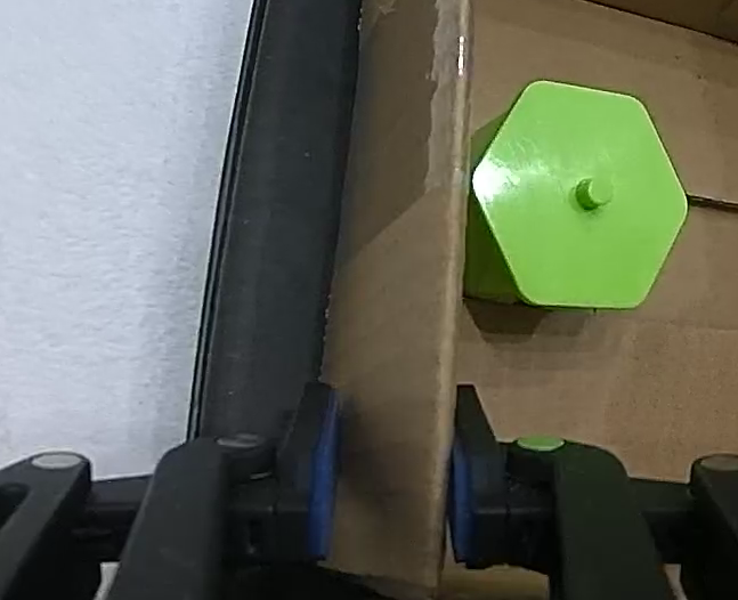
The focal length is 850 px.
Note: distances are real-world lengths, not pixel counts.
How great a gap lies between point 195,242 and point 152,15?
76mm

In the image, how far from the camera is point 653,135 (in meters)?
0.203

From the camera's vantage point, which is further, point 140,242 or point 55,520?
point 140,242

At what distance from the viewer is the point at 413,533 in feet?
0.432

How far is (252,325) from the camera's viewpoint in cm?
22.6

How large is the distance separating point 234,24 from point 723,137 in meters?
0.170

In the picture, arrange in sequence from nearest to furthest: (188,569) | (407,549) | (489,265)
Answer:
(188,569) < (407,549) < (489,265)

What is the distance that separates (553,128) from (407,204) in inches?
2.25

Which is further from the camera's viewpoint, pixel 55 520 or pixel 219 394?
pixel 219 394

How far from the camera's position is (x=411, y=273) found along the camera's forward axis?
6.01 inches

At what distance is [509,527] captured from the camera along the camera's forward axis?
101 millimetres

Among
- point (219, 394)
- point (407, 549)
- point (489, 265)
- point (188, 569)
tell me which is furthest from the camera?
point (219, 394)

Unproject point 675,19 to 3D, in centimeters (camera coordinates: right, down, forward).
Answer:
(11.1, -9.9, 27.9)

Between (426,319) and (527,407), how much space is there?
90 mm

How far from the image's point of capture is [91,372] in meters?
0.213

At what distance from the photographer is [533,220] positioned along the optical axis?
192mm

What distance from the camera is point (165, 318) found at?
222 millimetres

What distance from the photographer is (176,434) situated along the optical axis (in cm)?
21.4

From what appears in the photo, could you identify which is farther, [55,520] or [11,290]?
[11,290]

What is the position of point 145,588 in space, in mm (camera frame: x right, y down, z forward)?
(-20, 26, 71)

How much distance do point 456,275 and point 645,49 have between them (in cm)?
18.0

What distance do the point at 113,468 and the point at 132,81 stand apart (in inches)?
4.40

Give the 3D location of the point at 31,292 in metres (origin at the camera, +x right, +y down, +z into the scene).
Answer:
(-0.090, 0.000, 0.214)
